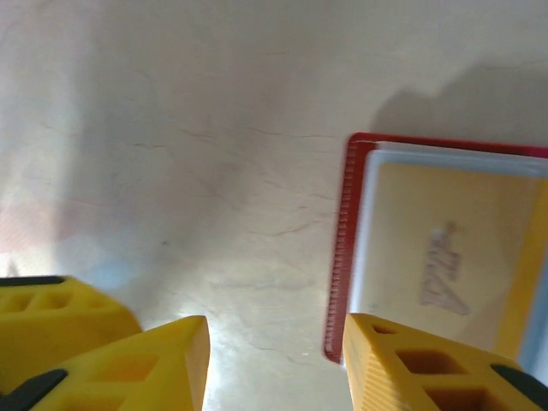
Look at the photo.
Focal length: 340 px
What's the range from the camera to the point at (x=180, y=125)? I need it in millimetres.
189
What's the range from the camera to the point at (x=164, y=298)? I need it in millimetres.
222
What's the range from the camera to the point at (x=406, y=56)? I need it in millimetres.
124
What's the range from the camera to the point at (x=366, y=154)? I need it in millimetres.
136
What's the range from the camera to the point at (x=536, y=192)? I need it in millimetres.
102
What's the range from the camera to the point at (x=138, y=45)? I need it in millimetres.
195
